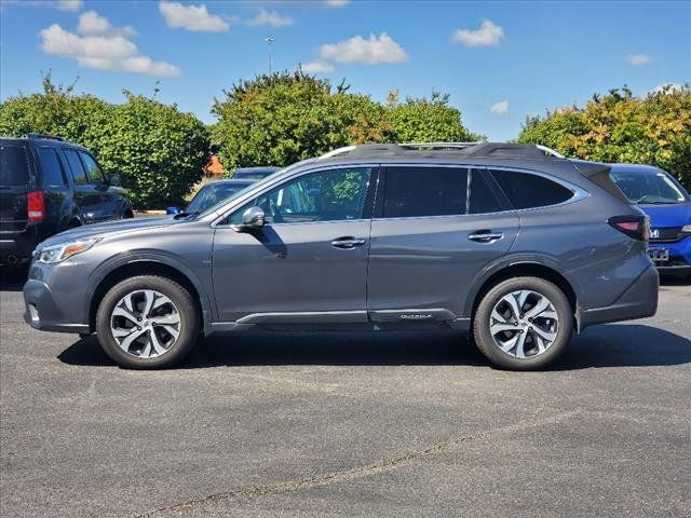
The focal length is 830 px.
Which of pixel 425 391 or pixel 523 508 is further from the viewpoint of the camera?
pixel 425 391

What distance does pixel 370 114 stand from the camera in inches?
892

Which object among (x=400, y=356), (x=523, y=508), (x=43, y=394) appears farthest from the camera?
(x=400, y=356)

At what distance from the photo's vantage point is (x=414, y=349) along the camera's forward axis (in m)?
7.38

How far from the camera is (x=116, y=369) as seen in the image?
6621 mm

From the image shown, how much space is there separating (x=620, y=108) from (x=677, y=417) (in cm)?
1653

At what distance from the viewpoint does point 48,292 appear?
658 centimetres

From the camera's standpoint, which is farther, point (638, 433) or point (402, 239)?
point (402, 239)

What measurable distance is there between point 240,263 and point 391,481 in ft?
8.87

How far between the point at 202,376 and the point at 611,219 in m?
3.45

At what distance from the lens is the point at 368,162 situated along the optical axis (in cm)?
667

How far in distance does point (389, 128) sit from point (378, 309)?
51.6 ft

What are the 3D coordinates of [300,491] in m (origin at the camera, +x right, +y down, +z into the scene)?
(-0.22, 1.16, 4.10)

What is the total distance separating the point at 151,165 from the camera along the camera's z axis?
24203 mm

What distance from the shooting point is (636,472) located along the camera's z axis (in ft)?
14.2

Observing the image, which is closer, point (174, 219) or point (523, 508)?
point (523, 508)

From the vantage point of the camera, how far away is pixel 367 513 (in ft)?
12.6

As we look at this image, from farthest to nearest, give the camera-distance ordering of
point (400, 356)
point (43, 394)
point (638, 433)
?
point (400, 356) → point (43, 394) → point (638, 433)

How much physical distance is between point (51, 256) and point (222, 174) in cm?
1567

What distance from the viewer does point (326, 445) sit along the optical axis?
4758mm

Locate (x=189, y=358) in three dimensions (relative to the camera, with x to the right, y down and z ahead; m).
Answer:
(-1.32, 0.85, 6.99)

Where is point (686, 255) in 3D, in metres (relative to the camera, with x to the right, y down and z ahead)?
(4.51, -0.05, 10.95)

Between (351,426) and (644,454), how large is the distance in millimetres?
1700
